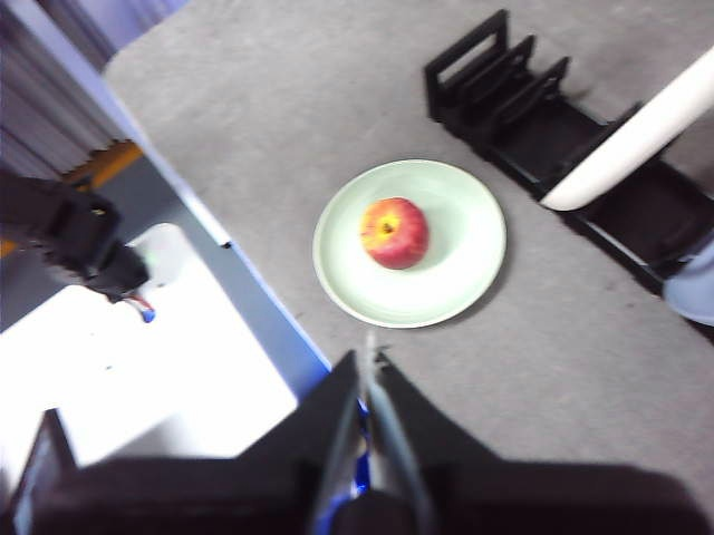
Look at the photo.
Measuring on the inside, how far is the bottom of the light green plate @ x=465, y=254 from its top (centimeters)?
2.0
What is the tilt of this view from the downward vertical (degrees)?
27
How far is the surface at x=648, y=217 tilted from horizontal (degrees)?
1
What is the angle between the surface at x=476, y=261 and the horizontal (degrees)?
19
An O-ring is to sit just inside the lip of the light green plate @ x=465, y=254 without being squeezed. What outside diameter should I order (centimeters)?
18.9
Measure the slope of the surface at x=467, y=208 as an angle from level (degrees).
26
